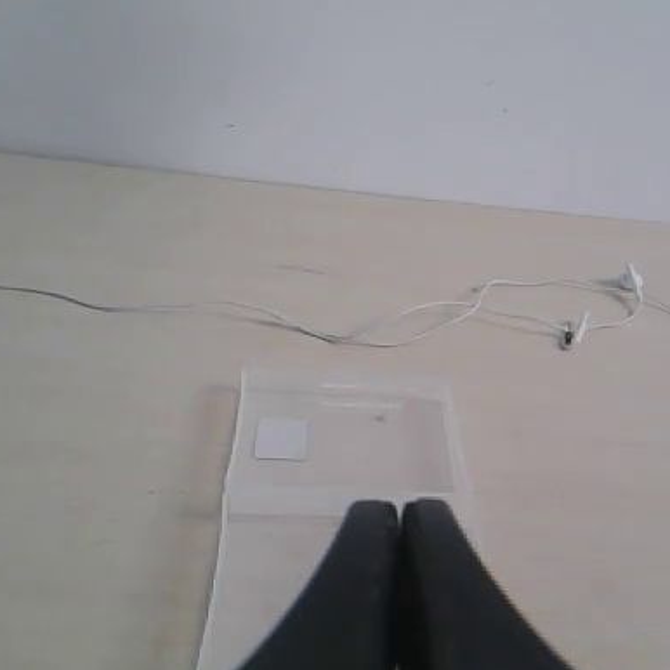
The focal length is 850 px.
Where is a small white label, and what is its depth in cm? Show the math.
Pixel: (280, 436)
Opposite edges: (256, 440), (306, 440)
Size in pixels = 306 − 256 = 50 px
Real size ≈ 2.5 cm
Distance from the camera = focal length × real size ÷ size in pixels = 850 × 2.5 ÷ 50 = 42.5 cm
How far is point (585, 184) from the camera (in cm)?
69.7
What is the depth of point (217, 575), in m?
0.353
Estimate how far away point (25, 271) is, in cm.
53.5
